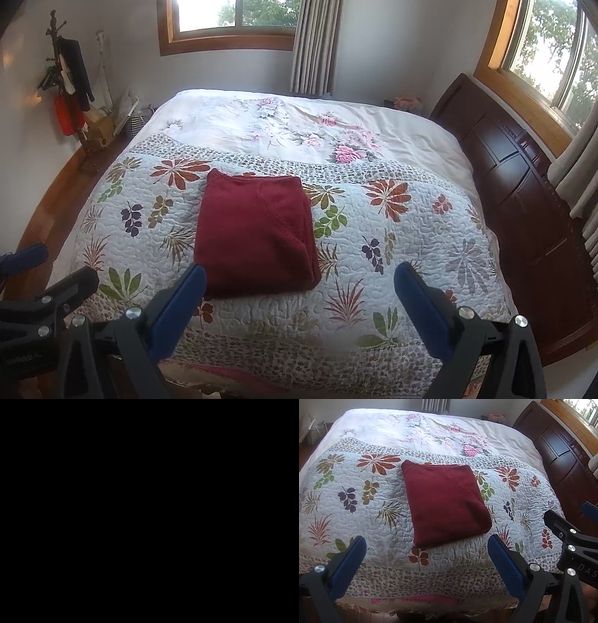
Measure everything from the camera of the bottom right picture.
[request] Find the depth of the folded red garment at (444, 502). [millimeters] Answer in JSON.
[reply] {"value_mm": 433}
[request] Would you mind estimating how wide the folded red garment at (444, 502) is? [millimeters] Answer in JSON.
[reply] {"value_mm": 226}
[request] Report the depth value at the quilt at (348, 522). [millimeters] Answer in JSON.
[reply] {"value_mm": 419}
